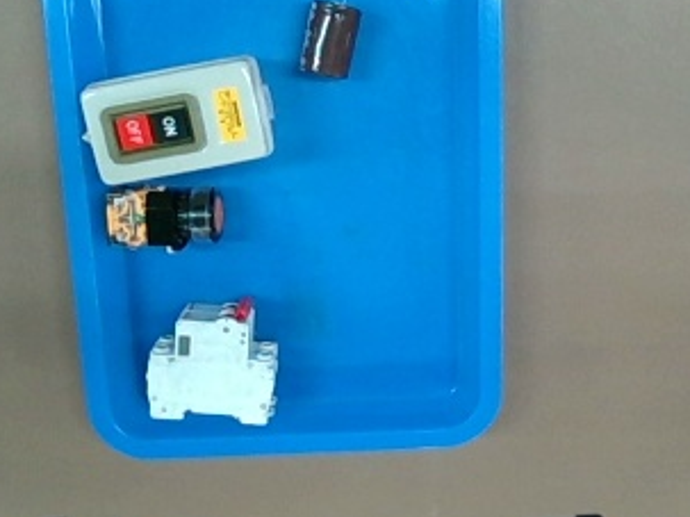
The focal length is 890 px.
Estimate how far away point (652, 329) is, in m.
0.589
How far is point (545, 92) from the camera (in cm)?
55.1
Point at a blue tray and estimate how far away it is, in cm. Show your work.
Location: (360, 240)
Edges: (65, 189), (502, 177)
Size in pixels = sqrt((502 - 65)**2 + (189 - 177)**2) = 437 px
Physical size ~ 26.2 cm
Depth = focal length * physical size / size in pixels = 890 * 26.2 / 437 = 53.4 cm
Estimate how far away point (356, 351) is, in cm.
58.6
